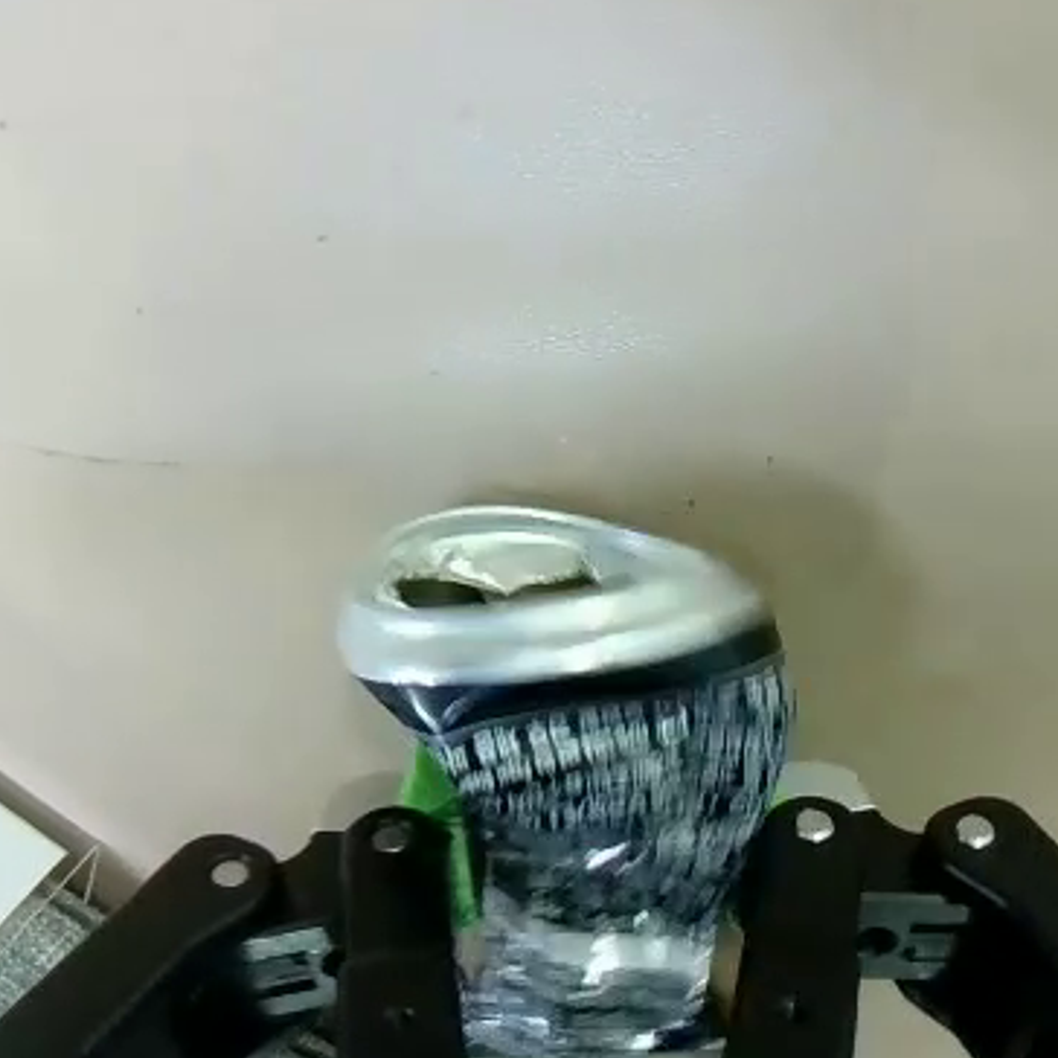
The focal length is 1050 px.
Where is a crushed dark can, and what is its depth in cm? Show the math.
Position in the image: (585, 667)
Edge pixels: (464, 810), (791, 705)
Size in pixels = √((791 - 464)² + (810 - 705)²) = 343 px
True size ≈ 3.7 cm
Depth = focal length · true size / size in pixels = 1050 · 3.7 / 343 = 11.3 cm
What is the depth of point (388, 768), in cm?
18.0
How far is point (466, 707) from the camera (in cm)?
10.8
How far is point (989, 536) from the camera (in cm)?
14.1
